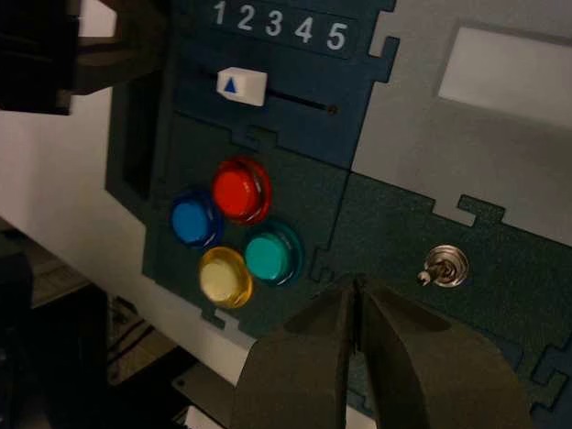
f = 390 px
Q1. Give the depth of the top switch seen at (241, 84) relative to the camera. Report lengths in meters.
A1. around 0.162 meters

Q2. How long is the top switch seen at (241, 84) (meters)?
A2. around 0.020 meters

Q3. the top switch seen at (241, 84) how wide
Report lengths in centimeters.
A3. around 1.4 centimeters

